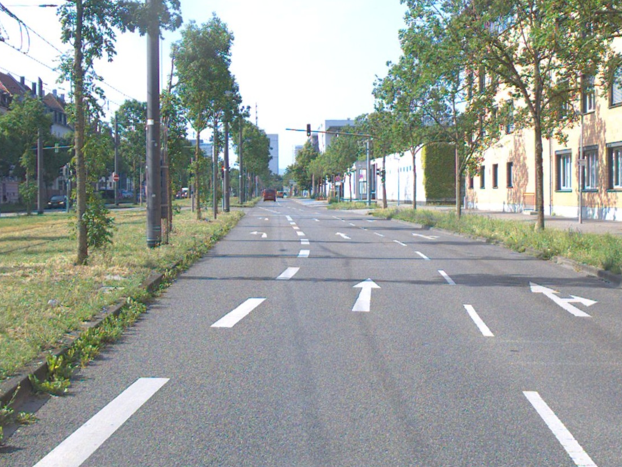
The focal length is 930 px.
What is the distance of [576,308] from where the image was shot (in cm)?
1325

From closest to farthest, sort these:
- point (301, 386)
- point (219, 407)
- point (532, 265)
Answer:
point (219, 407), point (301, 386), point (532, 265)

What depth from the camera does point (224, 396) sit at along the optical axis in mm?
7247

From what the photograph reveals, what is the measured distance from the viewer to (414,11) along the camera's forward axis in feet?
99.6

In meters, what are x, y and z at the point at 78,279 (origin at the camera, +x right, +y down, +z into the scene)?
(-3.69, 0.69, 14.84)

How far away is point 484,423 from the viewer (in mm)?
6515

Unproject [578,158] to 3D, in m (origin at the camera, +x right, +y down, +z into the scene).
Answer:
(13.20, -3.53, 45.28)

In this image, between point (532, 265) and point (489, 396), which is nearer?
point (489, 396)

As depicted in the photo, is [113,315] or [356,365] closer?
[356,365]

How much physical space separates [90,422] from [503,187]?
5581 cm

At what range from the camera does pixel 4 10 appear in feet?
72.2

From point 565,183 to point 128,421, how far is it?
4431cm

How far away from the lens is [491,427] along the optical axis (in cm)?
646

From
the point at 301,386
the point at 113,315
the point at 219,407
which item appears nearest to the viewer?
the point at 219,407

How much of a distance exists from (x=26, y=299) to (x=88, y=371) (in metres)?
4.17

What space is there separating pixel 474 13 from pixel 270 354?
885 inches

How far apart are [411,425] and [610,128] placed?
3719 cm

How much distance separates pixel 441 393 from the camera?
293 inches

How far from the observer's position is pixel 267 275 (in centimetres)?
1778

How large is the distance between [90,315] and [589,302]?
25.3ft

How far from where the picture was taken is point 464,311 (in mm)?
12758

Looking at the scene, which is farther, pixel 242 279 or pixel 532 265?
pixel 532 265

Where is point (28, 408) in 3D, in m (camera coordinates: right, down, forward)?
(-2.04, 1.20, 6.80)
